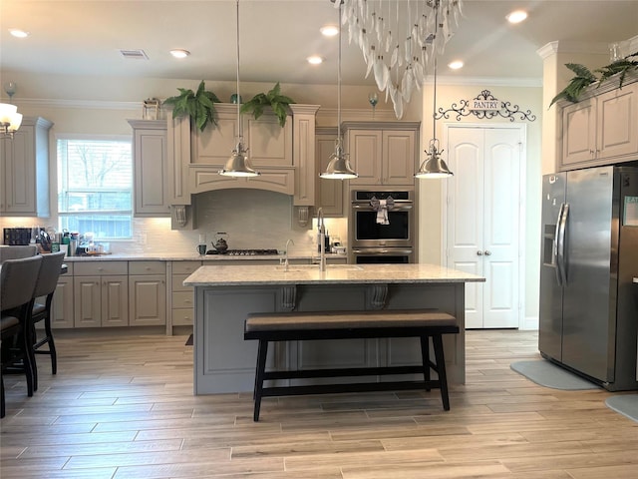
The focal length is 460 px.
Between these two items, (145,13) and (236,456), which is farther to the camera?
(145,13)

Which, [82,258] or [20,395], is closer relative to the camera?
[20,395]

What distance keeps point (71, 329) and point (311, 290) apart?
3.27m

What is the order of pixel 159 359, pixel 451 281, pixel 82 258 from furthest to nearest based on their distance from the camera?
pixel 82 258 > pixel 159 359 > pixel 451 281

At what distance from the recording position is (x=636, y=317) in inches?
136

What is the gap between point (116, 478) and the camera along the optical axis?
2.29 metres

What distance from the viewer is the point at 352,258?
534 cm

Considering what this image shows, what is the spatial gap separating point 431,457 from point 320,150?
3.93 meters

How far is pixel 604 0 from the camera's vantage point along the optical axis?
353cm

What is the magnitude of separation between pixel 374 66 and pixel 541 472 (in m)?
2.67

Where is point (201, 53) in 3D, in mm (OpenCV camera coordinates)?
(-1206, -1914, 4699)

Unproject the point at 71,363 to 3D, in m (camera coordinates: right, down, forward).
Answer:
(-2.25, 1.13, 4.15)

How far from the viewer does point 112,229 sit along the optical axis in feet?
18.7

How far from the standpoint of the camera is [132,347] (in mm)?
4703

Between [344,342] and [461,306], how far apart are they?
973mm

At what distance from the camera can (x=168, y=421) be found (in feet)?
9.64

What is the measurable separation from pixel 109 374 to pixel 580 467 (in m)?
3.47

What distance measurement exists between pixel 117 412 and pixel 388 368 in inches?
73.8

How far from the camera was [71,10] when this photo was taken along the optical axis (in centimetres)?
376

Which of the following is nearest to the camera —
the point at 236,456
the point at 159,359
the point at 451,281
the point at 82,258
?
the point at 236,456

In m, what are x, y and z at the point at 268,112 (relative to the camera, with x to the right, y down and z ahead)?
(-0.60, -1.51, 5.42)

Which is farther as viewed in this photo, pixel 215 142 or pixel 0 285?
pixel 215 142

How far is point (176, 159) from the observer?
5293 mm
